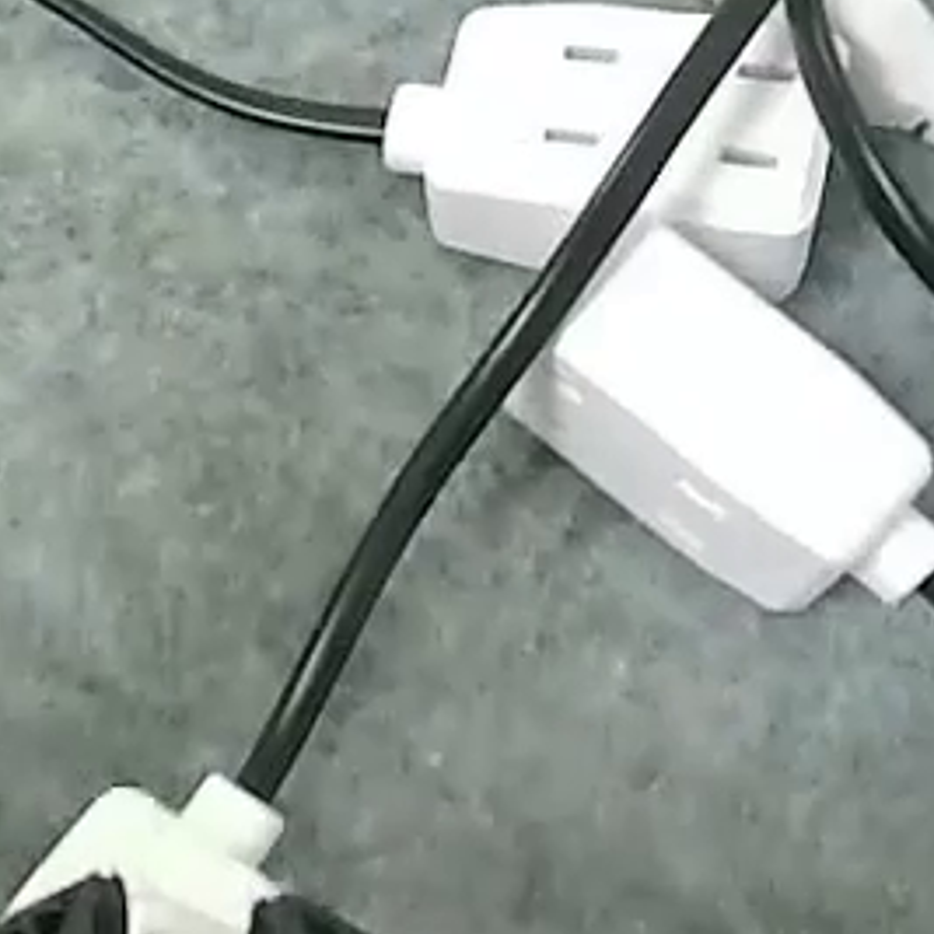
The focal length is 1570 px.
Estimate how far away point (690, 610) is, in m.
0.20
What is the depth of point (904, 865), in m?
0.20
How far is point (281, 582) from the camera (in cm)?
21.2
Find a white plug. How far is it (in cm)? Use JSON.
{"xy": [680, 390], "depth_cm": 18.2}
